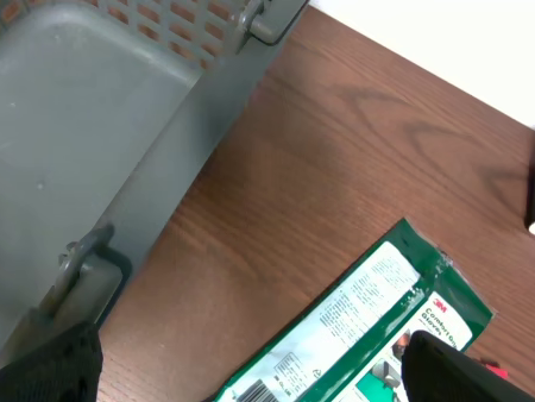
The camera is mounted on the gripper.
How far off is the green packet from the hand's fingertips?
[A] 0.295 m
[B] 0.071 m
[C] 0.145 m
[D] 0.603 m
A
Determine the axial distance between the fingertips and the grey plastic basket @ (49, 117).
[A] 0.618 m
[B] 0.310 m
B
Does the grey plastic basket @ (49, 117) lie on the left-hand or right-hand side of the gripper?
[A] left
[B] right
A
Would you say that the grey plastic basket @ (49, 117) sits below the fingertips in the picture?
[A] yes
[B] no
B
